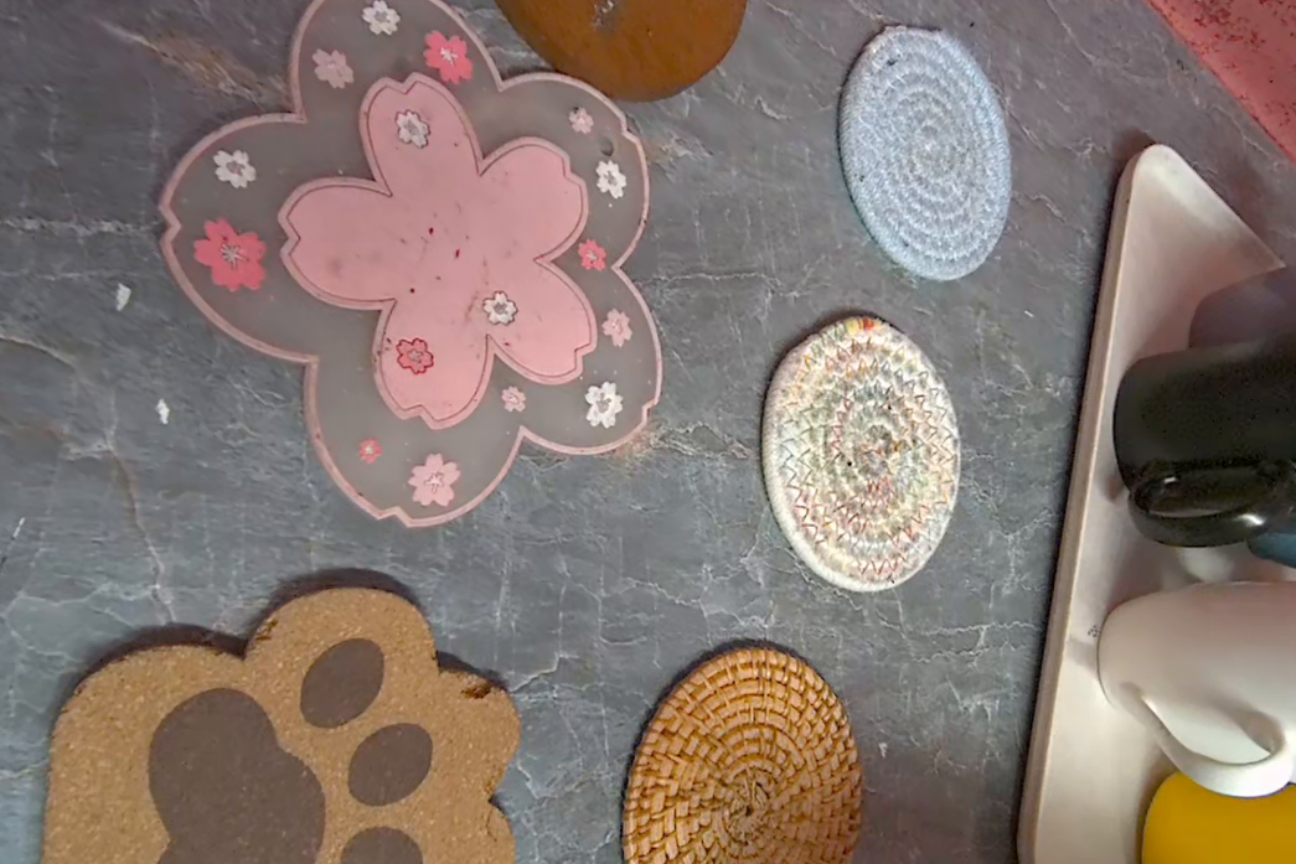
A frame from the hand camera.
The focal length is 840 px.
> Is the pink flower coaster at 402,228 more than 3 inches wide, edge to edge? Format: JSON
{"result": true}
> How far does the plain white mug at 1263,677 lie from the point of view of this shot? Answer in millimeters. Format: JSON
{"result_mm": 347}
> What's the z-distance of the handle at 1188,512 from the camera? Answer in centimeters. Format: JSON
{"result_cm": 38.9}
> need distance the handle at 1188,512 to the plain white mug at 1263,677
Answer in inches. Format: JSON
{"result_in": 2.9}
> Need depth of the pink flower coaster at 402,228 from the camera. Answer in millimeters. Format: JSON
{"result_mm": 255}
